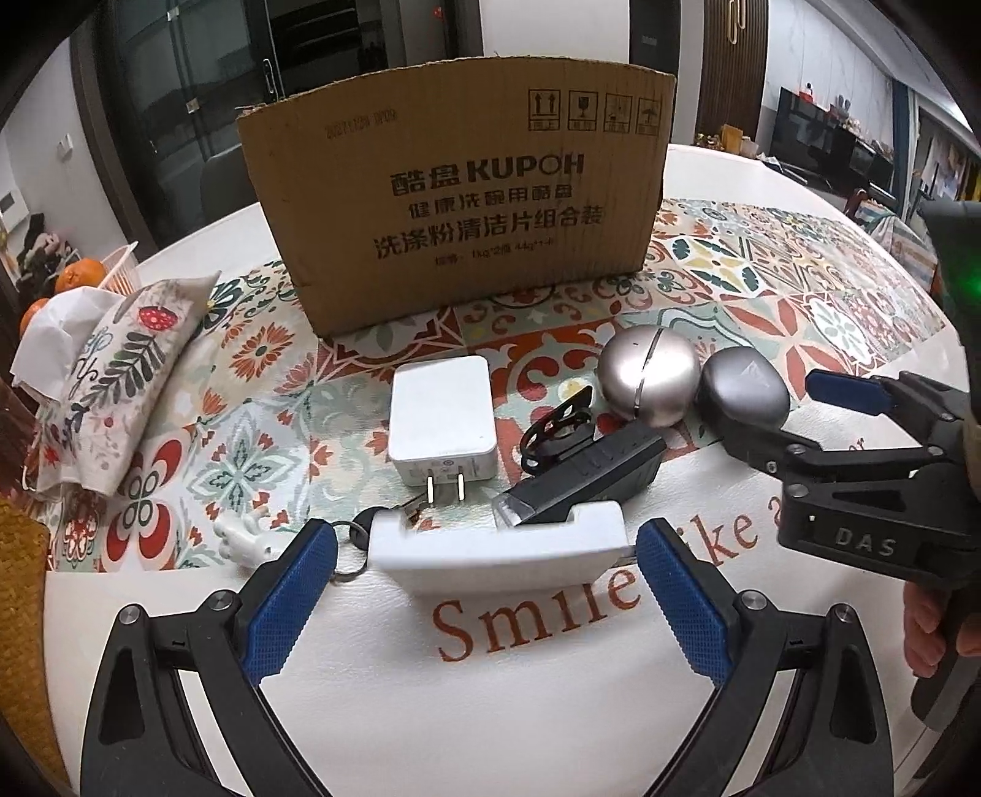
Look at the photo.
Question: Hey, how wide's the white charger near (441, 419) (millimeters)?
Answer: 43 mm.

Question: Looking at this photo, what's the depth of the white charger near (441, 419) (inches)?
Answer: 6.0 in.

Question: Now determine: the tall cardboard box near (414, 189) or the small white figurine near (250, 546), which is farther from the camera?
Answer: The tall cardboard box.

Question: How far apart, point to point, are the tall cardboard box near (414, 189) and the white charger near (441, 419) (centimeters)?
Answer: 11.4 cm.

